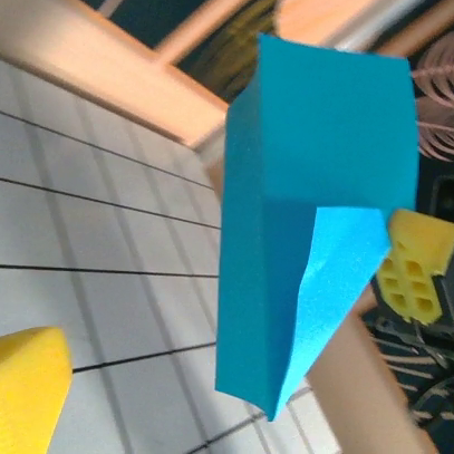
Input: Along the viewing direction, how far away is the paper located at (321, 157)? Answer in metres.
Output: 0.231 meters
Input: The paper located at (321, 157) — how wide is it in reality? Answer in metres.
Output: 0.091 meters
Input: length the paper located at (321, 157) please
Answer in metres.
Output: 0.168 meters
